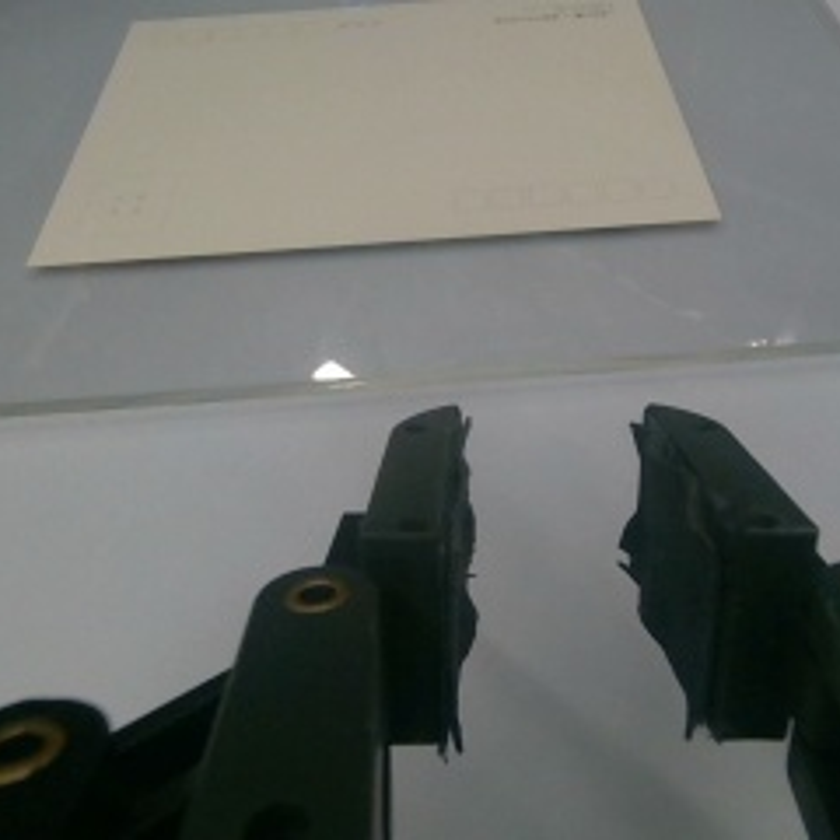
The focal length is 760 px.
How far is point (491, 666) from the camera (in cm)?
13.8
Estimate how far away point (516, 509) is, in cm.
15.7
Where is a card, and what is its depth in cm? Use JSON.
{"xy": [376, 134], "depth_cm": 23.6}
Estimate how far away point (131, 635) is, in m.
0.143
